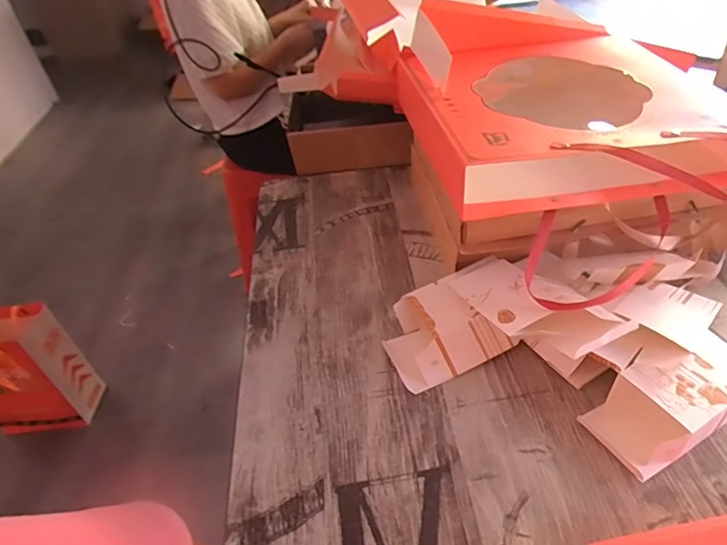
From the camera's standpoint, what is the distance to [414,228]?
79.8 cm

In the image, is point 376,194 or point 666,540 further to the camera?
point 376,194

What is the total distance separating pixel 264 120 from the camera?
1.508 m

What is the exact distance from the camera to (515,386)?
0.553m

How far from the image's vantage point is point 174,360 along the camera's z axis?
65.47 inches

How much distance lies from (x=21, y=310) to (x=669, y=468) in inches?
57.61

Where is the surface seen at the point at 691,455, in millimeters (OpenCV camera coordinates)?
(331, 184, 467)

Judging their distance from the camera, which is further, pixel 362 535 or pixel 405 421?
pixel 405 421

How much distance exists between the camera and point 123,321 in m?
1.785

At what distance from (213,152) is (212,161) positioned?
4.8 cm

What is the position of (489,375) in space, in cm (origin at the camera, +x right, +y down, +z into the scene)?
(14.8, 12.1, 56.8)

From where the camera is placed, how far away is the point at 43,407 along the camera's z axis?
142.0cm

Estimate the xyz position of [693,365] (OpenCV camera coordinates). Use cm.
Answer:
(34.3, 9.7, 48.3)

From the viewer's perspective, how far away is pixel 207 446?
4.635 ft

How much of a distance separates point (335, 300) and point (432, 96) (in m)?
0.298

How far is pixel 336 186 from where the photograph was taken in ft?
3.041

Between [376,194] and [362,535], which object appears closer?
[362,535]

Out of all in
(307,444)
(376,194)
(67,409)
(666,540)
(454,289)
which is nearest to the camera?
(666,540)

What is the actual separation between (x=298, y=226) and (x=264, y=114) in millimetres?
778

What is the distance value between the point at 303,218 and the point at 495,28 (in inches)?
16.54

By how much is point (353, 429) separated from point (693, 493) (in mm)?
340

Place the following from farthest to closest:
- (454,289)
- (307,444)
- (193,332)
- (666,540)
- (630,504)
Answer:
(193,332), (454,289), (307,444), (630,504), (666,540)

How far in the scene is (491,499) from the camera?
46.4 cm
